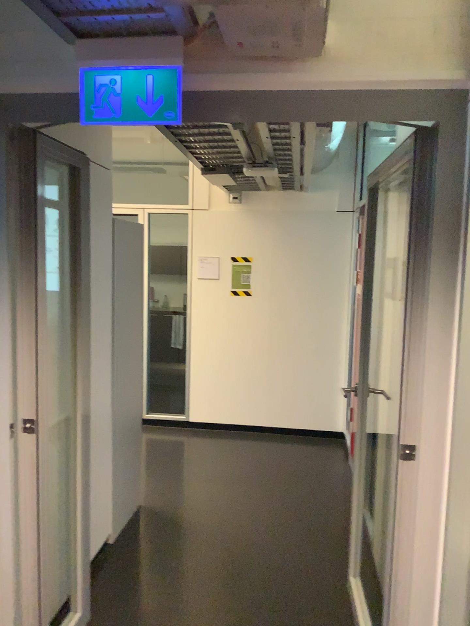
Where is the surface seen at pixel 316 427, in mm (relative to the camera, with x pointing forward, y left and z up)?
(4902, -771, -1150)

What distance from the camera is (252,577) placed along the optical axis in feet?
8.94

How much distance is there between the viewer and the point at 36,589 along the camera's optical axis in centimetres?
192

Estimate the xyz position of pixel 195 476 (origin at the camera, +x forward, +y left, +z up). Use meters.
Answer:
(3.96, 0.29, -1.30)

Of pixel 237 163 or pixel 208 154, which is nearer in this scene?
pixel 208 154

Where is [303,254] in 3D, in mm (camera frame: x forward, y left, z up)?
(4848, -648, 484)

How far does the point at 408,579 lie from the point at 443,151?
4.47ft

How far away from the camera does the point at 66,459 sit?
2.28m

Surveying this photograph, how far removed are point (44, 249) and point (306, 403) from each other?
3.52 metres

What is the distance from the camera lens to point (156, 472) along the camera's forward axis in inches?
159

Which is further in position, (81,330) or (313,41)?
(81,330)

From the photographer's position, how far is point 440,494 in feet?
5.18

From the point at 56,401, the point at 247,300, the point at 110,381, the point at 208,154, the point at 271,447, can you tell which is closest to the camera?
the point at 56,401

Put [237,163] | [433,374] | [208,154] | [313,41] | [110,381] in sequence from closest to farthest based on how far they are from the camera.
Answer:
[313,41]
[433,374]
[110,381]
[208,154]
[237,163]

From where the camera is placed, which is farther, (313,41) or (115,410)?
(115,410)

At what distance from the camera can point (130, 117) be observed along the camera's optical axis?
1609mm

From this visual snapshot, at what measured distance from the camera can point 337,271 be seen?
190 inches

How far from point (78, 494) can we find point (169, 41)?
186cm

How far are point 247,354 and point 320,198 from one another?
1.62m

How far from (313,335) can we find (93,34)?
3.68m

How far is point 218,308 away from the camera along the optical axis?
196 inches

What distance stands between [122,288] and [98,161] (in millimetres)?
797

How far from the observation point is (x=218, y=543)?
3.04m
